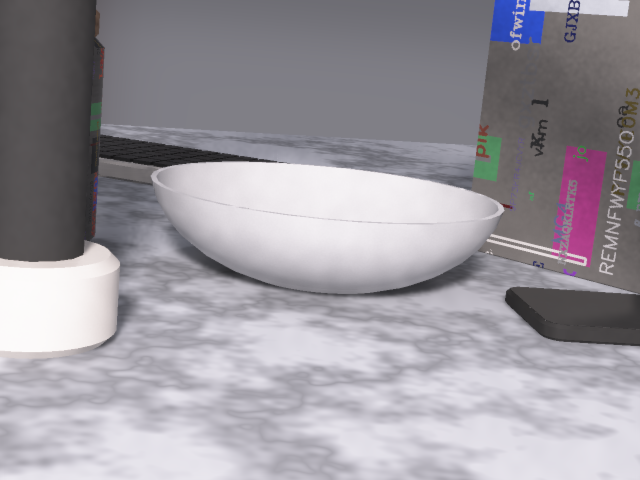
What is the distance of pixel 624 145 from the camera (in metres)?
0.594

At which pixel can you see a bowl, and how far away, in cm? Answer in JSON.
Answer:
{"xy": [324, 241], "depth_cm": 47.3}

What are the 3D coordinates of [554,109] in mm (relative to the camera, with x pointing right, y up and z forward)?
(141, 79, 625)

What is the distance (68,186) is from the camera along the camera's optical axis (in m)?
0.394

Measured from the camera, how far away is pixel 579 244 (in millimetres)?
620

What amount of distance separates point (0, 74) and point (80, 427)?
13.7cm

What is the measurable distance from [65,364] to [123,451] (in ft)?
0.269

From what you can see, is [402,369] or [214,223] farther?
[214,223]

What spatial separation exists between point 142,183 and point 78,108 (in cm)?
42.7

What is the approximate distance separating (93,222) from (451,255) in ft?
0.667

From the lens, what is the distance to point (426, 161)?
1150mm

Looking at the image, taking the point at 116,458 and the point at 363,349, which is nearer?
the point at 116,458

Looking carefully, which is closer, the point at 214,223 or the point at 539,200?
the point at 214,223

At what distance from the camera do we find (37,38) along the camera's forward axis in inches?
14.79

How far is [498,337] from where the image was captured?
1.570 feet

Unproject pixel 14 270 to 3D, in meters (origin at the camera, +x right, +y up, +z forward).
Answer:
(-0.112, -0.011, 0.381)

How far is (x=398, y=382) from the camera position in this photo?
403 mm

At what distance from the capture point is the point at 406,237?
1.572 feet
